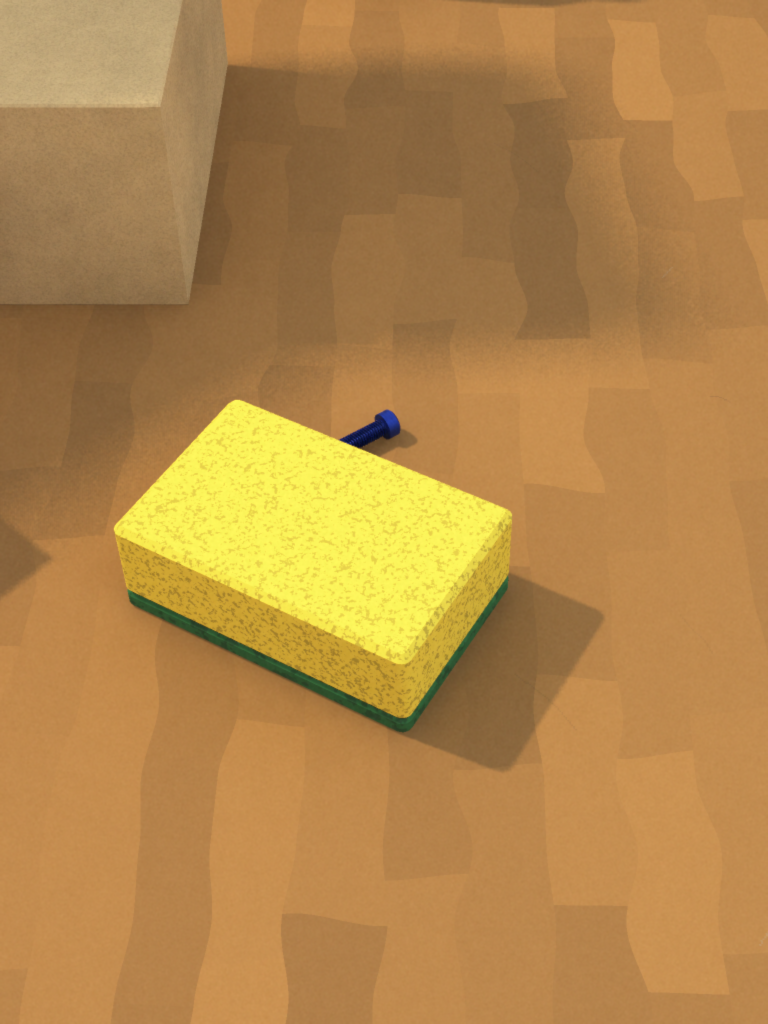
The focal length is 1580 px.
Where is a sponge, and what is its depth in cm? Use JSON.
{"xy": [317, 561], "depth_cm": 44.8}
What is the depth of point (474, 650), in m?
0.469
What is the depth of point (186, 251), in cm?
57.2
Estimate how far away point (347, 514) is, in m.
0.460
